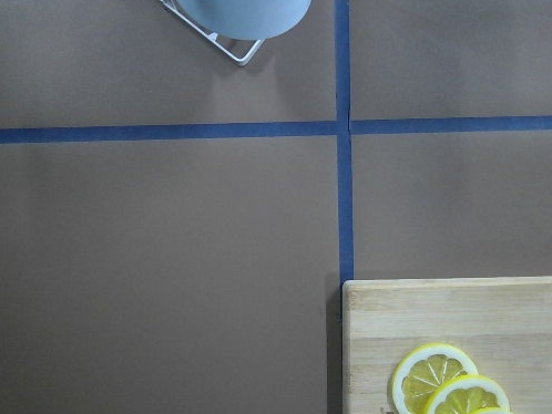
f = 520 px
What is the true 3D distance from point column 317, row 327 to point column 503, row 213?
approx. 15.2 centimetres
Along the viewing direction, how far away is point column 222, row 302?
approx. 35.6 centimetres
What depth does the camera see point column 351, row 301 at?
approx. 34.7 centimetres
